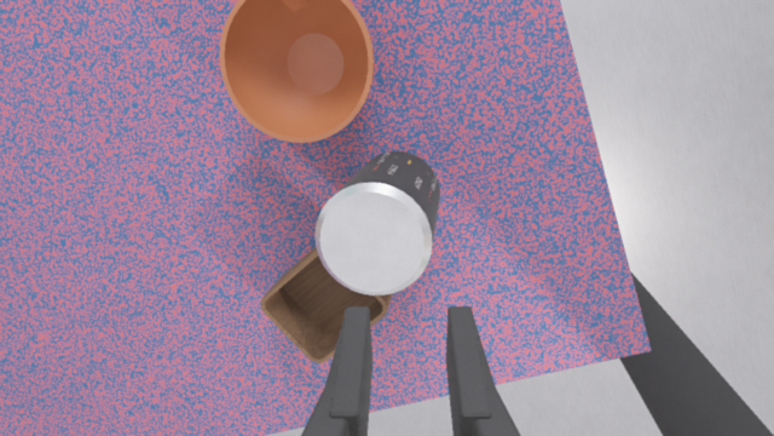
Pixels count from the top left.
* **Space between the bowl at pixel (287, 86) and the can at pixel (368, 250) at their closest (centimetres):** 3.0
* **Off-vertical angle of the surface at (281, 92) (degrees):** 43
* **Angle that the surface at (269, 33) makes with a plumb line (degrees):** 39
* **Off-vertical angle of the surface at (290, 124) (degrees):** 26
